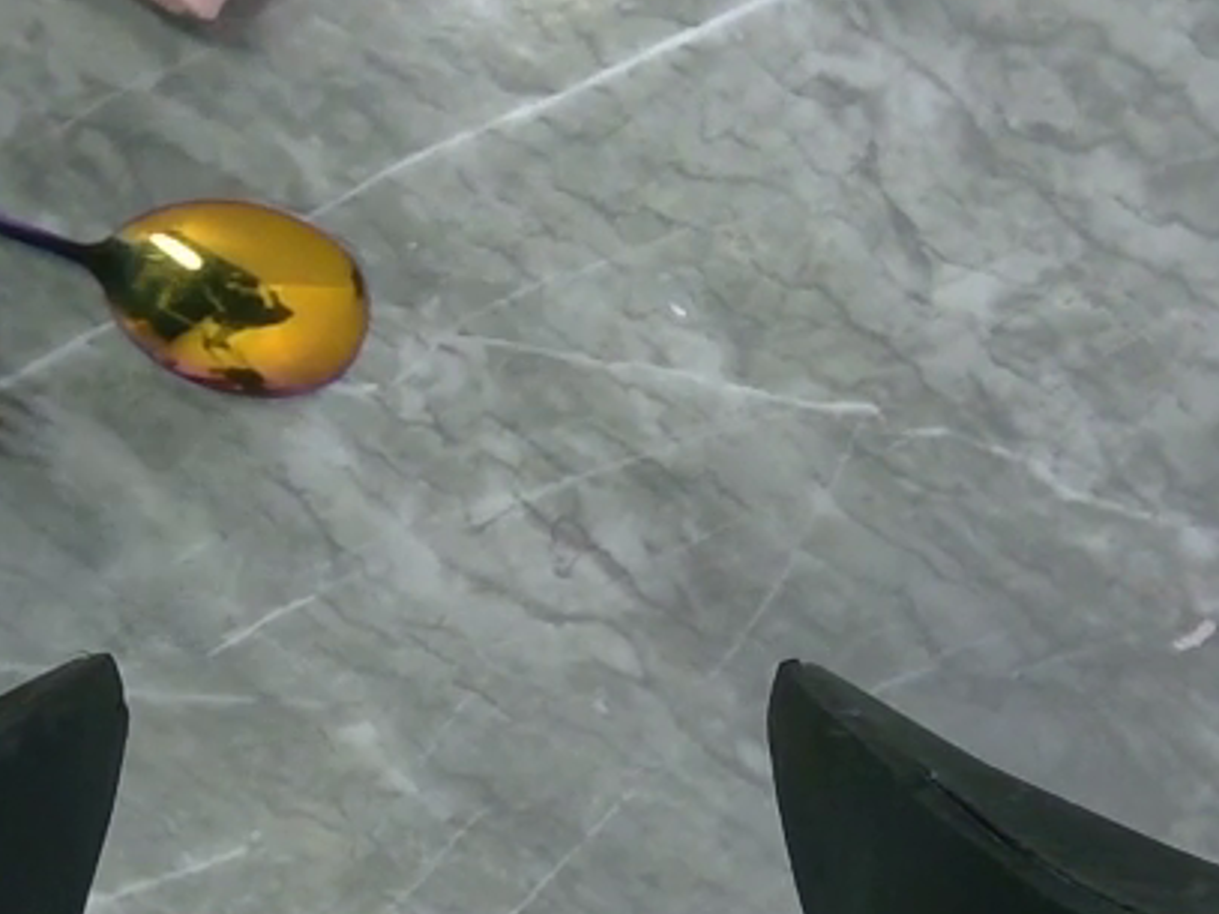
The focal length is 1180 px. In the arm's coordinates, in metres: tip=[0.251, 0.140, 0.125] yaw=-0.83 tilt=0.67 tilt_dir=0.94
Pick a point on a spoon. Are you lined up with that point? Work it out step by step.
Spoon: pixel (235, 295)
Spot straight below the gripper: (541, 516)
Gap right in the image: about -0.062 m
Gap up in the image: about 0.047 m
Image right, in the arm's axes = (cos(yaw), sin(yaw)) = (cos(-0.83), sin(-0.83)) = (0.675, -0.738)
Image up, in the arm's axes = (-sin(yaw), cos(yaw)) = (0.738, 0.675)
Move = gap right * image right + gap up * image up = -0.062 * (0.675, -0.738) + 0.047 * (0.738, 0.675) = (-0.007, 0.077) m
New position = tip + move = (0.251, 0.140) + (-0.007, 0.077) = (0.244, 0.217) m
Length of the move = sqrt((-0.007)^2 + 0.077^2) = 0.077 m
Lined up (within 0.02 m)? 0.077 >= 0.02, so no
